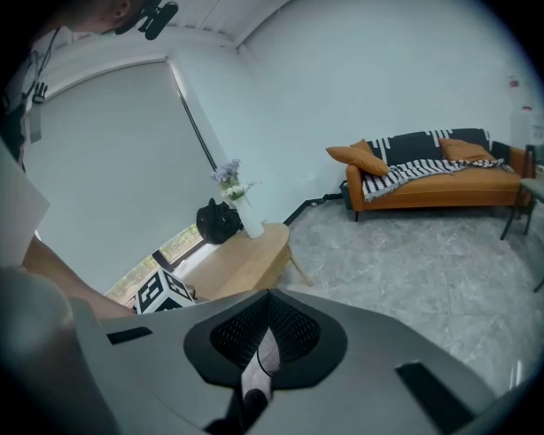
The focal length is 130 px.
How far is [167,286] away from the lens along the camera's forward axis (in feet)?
0.458

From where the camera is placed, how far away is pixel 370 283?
0.620 metres

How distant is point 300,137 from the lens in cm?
159.2

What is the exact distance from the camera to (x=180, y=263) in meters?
1.012

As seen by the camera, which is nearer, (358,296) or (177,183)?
(358,296)

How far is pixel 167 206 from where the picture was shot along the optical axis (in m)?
0.956

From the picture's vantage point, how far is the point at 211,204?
100.6cm

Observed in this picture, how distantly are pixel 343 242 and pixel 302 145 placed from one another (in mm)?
1325

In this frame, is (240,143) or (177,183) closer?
(177,183)

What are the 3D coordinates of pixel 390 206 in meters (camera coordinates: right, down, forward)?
(0.933, -0.092, 0.857)

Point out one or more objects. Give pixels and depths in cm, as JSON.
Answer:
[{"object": "table", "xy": [249, 260], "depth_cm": 56.7}]

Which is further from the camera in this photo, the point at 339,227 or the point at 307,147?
the point at 307,147

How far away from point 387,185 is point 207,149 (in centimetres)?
162.3

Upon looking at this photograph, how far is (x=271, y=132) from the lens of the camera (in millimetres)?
1526

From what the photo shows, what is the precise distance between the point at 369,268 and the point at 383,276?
10.1 centimetres

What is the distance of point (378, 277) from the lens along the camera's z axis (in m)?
0.623

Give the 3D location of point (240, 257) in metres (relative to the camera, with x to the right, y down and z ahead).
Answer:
(-0.151, 0.191, 0.615)

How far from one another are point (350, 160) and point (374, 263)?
0.790m
